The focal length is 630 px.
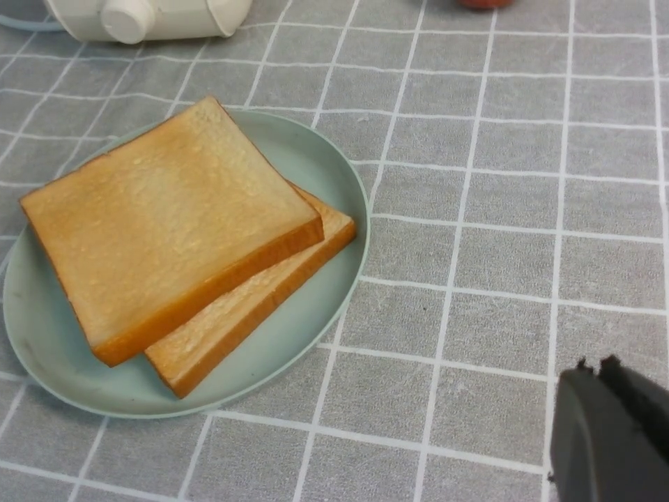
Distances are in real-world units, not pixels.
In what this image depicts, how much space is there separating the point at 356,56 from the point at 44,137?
0.208m

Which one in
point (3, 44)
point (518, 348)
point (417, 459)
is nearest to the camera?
point (417, 459)

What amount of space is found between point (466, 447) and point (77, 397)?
6.73 inches

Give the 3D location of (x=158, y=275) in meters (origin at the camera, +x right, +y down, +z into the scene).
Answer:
(-0.076, 0.011, 0.276)

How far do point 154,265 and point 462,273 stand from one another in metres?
0.144

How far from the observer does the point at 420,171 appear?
1.144 feet

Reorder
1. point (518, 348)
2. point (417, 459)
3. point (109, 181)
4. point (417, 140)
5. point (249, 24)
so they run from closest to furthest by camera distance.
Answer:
1. point (417, 459)
2. point (518, 348)
3. point (109, 181)
4. point (417, 140)
5. point (249, 24)

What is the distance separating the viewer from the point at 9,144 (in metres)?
0.417

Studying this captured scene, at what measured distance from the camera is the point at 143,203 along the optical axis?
303mm

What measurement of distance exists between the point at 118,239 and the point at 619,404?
245 millimetres

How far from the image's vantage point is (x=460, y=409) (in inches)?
10.49

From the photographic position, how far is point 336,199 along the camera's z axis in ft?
1.092

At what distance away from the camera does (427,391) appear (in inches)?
10.76

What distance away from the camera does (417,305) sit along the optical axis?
0.299 metres

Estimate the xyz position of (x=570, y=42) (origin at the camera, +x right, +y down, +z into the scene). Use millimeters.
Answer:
(145, -128, 390)

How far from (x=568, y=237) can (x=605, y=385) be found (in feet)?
0.726

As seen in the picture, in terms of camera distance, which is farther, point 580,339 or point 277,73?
point 277,73

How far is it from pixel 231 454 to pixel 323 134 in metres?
0.194

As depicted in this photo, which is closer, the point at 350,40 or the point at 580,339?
the point at 580,339

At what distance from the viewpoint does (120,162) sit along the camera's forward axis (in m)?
0.319

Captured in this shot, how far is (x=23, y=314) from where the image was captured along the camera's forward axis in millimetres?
319

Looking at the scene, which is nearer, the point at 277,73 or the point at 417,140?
the point at 417,140

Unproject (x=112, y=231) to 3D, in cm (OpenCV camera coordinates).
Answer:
(-10.2, -0.9, 29.6)
